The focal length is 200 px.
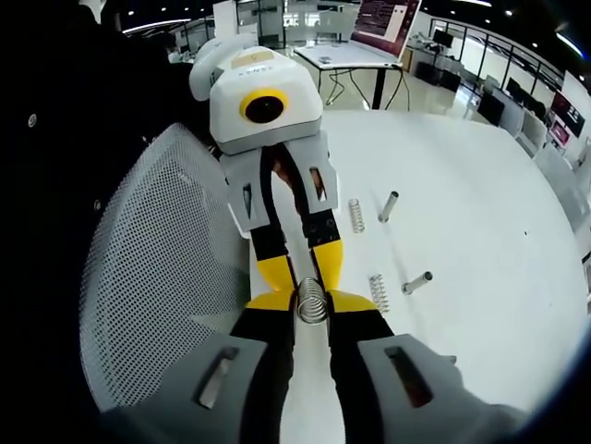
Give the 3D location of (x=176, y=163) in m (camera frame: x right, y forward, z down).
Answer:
(-0.156, 0.199, -0.062)

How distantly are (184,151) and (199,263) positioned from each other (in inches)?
5.67

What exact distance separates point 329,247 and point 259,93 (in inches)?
4.26

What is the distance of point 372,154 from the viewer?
40.5 cm

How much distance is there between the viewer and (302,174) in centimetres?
13.8

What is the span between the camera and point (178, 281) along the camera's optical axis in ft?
0.559

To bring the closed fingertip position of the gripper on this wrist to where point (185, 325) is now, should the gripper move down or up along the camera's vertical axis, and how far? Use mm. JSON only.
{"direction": "down", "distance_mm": 58}

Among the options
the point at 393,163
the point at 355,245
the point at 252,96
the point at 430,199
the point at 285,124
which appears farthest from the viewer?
the point at 393,163

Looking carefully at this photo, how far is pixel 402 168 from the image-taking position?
1.236 ft

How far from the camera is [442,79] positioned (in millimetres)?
2490

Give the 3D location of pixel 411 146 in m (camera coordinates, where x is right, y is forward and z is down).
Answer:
(0.276, 0.424, -0.171)

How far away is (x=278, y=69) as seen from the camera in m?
0.086

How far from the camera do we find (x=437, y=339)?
172 mm

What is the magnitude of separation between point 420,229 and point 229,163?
0.975ft

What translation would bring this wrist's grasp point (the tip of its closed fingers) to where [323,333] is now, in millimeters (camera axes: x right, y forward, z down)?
(20, 72, 78)

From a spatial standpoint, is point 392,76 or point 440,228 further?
point 392,76

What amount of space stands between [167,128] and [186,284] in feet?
0.625

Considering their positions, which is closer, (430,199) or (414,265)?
(414,265)

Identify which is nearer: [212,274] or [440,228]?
[212,274]

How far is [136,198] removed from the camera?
0.142m

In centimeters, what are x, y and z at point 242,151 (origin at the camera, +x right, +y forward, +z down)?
(-4.4, 13.2, -4.5)

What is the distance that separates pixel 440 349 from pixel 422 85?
4.342 m

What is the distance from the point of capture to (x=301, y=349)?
0.186 meters

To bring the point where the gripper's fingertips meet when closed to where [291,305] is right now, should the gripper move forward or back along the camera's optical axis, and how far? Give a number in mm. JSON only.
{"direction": "back", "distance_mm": 28}

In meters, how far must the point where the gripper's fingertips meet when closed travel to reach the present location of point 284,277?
0.026

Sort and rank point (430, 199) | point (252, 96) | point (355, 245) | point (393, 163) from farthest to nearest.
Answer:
point (393, 163)
point (430, 199)
point (355, 245)
point (252, 96)

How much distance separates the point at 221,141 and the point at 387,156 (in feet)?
1.266
